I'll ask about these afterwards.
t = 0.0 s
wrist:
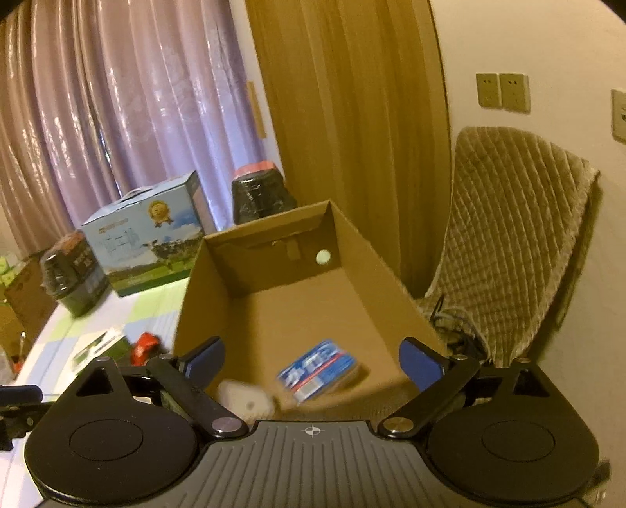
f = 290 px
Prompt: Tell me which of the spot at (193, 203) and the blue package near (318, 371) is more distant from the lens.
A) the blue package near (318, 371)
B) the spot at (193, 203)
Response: B

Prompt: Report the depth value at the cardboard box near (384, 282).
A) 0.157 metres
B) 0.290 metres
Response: B

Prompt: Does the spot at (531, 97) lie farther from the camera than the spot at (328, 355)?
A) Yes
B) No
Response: A

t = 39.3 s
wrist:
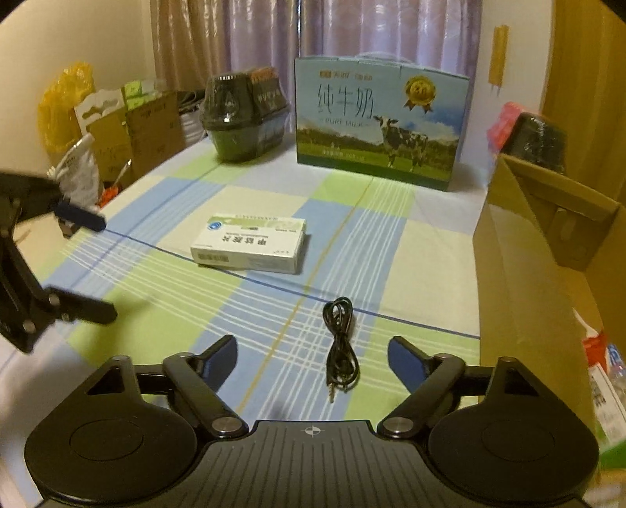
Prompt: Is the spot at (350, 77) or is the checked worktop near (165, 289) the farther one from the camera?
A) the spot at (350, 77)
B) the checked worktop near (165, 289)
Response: A

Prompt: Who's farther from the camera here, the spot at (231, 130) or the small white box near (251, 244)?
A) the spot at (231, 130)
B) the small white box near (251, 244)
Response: A

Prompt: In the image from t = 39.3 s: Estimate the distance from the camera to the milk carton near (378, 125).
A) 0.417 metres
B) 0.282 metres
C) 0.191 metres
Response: A

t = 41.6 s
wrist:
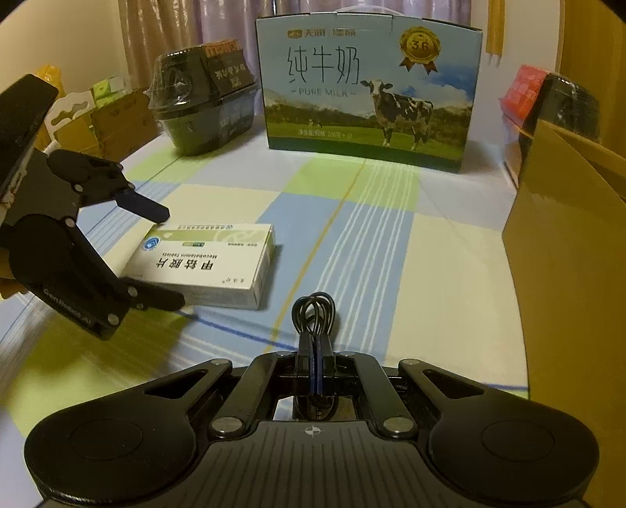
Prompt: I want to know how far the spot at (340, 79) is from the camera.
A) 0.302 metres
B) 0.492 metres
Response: A

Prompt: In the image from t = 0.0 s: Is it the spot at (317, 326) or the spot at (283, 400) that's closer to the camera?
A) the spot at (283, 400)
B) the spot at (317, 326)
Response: A

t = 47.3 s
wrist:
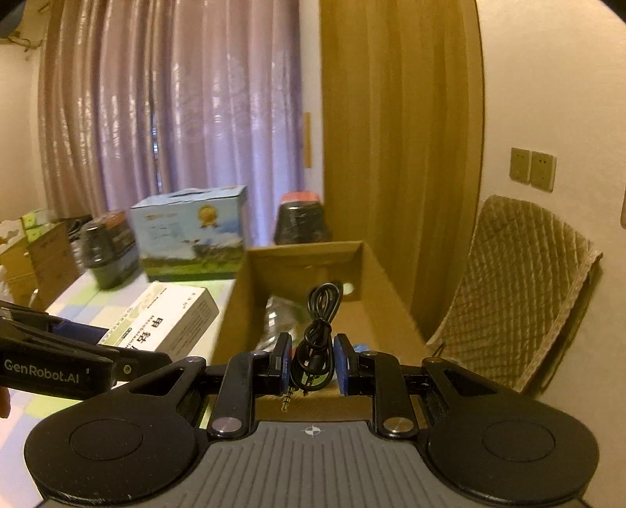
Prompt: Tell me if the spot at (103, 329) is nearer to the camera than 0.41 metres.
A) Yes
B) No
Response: A

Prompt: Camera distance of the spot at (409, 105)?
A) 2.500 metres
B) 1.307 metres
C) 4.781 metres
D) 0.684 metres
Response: D

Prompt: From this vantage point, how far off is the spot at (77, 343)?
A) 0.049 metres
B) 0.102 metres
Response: B

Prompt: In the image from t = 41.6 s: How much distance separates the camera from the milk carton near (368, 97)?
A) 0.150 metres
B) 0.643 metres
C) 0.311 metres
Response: C

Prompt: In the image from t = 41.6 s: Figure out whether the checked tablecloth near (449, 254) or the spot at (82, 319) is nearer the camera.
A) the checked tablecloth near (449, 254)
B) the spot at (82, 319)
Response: B

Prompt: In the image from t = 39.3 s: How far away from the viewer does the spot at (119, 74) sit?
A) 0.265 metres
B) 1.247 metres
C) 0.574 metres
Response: B

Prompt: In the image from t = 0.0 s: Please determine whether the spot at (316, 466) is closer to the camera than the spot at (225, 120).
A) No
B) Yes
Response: B

